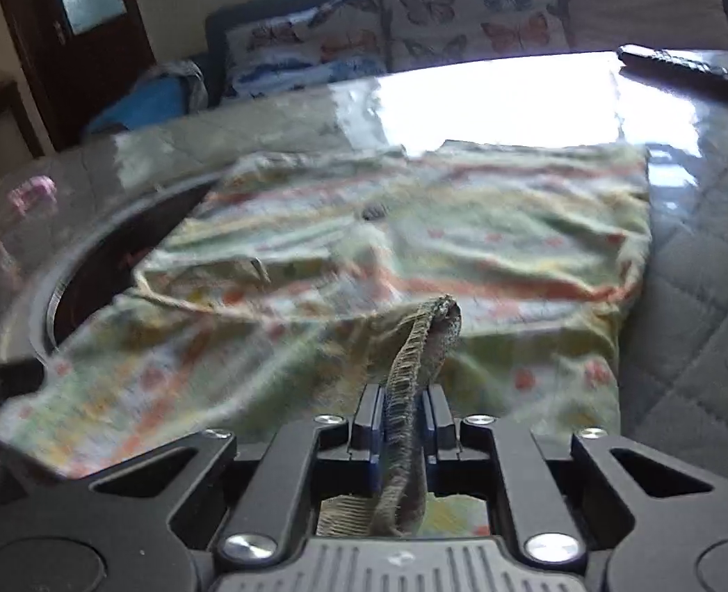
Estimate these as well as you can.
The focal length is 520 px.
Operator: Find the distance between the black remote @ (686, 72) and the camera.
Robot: Close to 41.4 cm.
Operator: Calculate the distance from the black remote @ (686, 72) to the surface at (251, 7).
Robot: They're about 176.6 cm apart.
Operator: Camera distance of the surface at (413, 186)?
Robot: Roughly 33.8 cm.
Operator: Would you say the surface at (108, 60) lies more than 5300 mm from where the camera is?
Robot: No
